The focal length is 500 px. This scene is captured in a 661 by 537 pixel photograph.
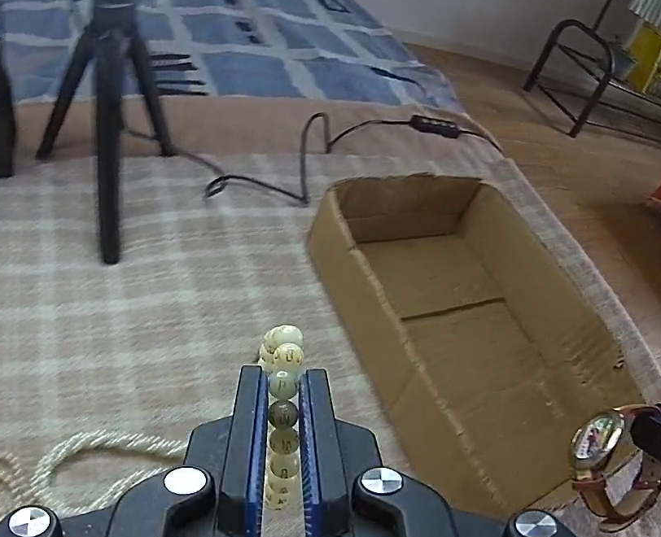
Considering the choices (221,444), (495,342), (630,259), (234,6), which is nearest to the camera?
(221,444)

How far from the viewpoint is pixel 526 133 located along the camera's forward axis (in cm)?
154.3

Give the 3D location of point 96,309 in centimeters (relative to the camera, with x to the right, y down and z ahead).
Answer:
(-14.8, 2.7, 29.5)

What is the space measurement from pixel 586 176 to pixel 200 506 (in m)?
1.705

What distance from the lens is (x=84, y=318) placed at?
287 millimetres

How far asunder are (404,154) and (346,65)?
22.9 centimetres

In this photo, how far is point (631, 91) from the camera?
1.716m

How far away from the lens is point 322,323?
1.138 feet

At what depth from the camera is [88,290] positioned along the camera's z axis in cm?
30.2

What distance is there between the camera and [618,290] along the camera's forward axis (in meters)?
1.111

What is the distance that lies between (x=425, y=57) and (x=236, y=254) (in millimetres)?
1634

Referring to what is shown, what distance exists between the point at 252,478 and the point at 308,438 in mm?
18

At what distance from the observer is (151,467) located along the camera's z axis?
0.797ft

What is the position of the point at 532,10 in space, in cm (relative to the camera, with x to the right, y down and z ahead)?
(89.6, -108.7, 183.1)

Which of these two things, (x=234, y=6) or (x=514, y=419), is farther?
(x=234, y=6)

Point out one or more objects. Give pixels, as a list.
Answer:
- bead bracelet [282, 418]

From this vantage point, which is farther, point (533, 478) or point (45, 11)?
point (45, 11)

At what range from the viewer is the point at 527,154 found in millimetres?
1437
